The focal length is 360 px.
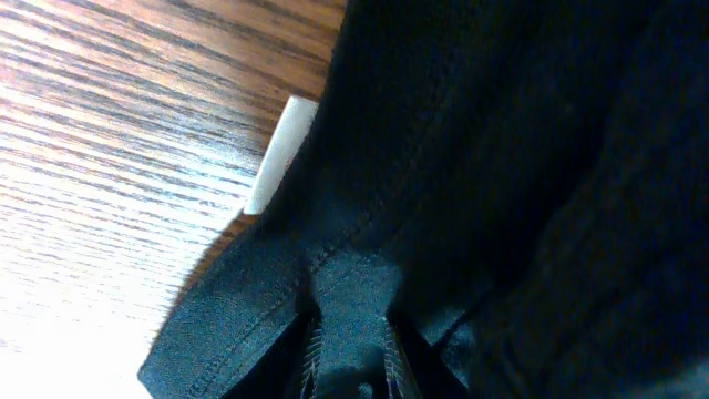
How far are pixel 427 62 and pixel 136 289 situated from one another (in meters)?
0.089

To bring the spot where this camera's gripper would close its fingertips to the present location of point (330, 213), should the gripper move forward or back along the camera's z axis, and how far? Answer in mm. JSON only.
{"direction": "back", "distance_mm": 19}

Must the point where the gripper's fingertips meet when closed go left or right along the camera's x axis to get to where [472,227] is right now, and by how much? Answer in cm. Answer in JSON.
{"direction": "right", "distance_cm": 2.6}

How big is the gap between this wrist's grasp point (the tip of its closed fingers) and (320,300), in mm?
15

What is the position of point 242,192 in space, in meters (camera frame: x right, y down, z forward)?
(-0.024, -0.002, 0.075)

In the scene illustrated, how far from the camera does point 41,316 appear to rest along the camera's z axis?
0.099 m

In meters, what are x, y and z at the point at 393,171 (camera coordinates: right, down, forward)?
(0.007, -0.006, 0.071)

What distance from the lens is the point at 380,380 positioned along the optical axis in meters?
0.107

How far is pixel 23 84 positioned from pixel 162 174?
27 mm

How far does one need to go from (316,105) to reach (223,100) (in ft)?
0.055

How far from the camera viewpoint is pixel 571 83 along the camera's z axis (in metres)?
0.061

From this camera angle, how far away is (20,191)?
7.7 centimetres

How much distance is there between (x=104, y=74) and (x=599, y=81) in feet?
0.283

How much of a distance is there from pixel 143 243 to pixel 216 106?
0.133 feet

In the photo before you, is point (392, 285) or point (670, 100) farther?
point (392, 285)

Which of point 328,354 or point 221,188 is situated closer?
point 221,188

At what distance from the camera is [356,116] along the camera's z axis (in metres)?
0.067

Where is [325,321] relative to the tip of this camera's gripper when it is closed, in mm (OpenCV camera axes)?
(-7, -3, -4)

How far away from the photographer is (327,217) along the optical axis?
0.077 m

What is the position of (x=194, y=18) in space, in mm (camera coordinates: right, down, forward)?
(-26, -29, 57)

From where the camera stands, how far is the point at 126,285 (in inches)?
3.60

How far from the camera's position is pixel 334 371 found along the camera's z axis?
10.4cm

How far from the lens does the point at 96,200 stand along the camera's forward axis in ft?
0.254

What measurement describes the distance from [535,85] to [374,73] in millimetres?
28
